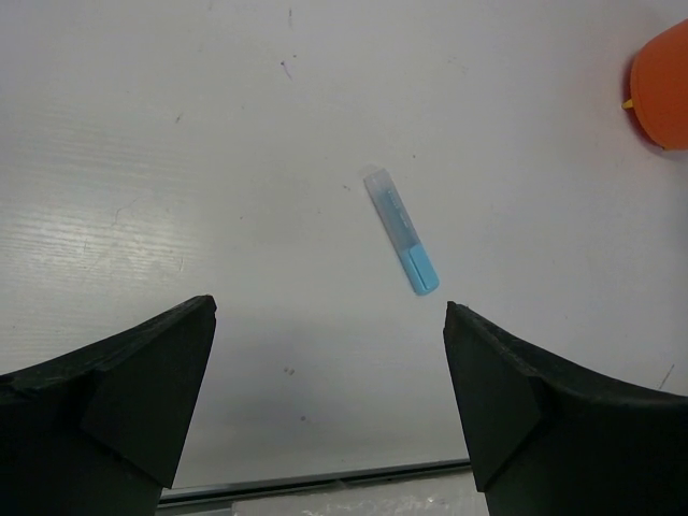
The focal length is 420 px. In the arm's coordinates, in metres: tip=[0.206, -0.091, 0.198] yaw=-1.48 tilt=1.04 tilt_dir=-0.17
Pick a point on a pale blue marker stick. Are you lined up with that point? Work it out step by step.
Pale blue marker stick: at (416, 263)
Spot straight below the gripper: (237, 306)
Offset right in the picture ≈ 0.149 m
Offset up in the picture ≈ 0.038 m
Picture right, in the arm's axes = (cos(yaw), sin(yaw)) = (cos(-1.48), sin(-1.48)) = (0.091, -0.996)
Picture up, in the arm's axes = (-sin(yaw), cos(yaw)) = (0.996, 0.091)
Move = offset right × picture right + offset up × picture up = 0.149 × (0.091, -0.996) + 0.038 × (0.996, 0.091) = (0.051, -0.145) m
New position = tip + move = (0.206, -0.091) + (0.051, -0.145) = (0.257, -0.236) m
Distance to move = √(0.051² + (-0.145)²) = 0.154 m
Lined up (within 0.02 m)? 0.154 ≥ 0.02, so no
